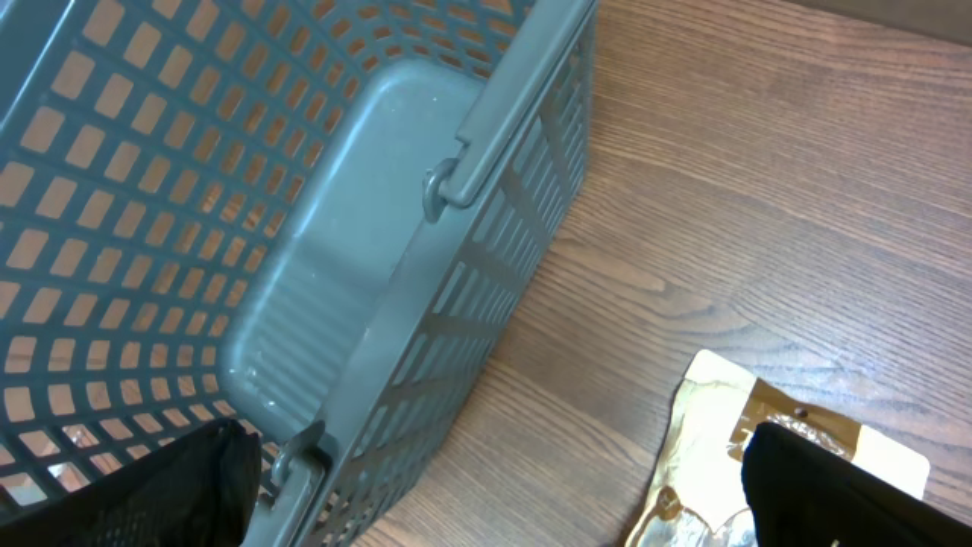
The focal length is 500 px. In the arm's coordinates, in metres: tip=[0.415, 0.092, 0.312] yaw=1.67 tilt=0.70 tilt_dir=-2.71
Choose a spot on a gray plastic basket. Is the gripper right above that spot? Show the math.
Gray plastic basket: at (304, 228)
Where the gripper would land: (588, 394)
Offset right in the image: about -0.263 m
Offset up in the image: about 0.150 m
Image right, in the arm's axes = (cos(yaw), sin(yaw)) = (cos(1.67), sin(1.67)) = (-0.099, 0.995)
Image up, in the arm's axes = (-sin(yaw), cos(yaw)) = (-0.995, -0.099)
Move = offset right * image right + offset up * image up = -0.263 * (-0.099, 0.995) + 0.150 * (-0.995, -0.099) = (-0.123, -0.277) m
Goal = tip + move = (0.415, 0.092) + (-0.123, -0.277) = (0.292, -0.185) m
Length of the move = sqrt((-0.123)^2 + (-0.277)^2) = 0.303 m
Lined up (within 0.02 m)? 0.303 >= 0.02, so no
